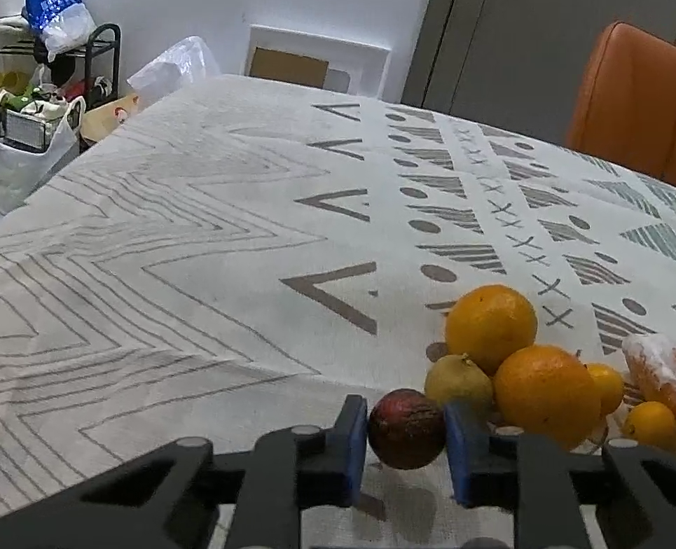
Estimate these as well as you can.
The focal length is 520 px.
Given the point at (360,115) and the point at (509,20), return the one closer to the camera. the point at (360,115)
Using depth, how far is the point at (360,115) from the point at (122,515)? about 40.6 centimeters
Is the point at (239,177) nearer to the point the photo was taken from than the point at (285,366)? Answer yes or no. no
What's the as-the-crow-flies distance from the point at (239,191) to the point at (509,20)? about 148.6 centimeters
Camera distance of the point at (239,191)? about 29.4 centimeters
Camera-wise, the point at (104,225) or the point at (122,515), which is closer? the point at (122,515)
